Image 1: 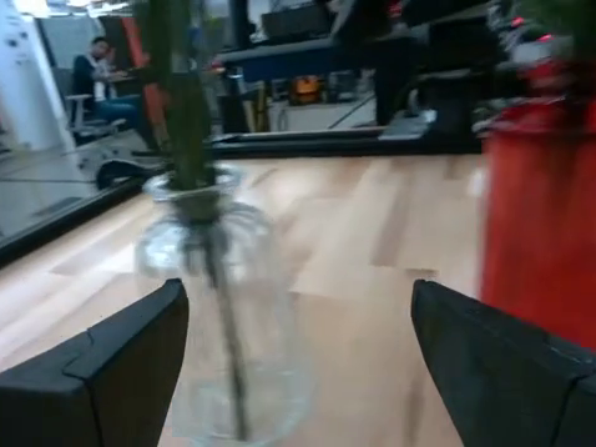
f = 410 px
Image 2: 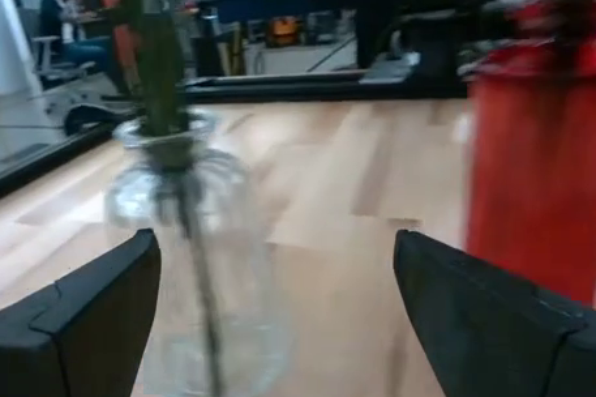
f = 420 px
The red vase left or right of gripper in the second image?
right
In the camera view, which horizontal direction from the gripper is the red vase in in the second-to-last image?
right
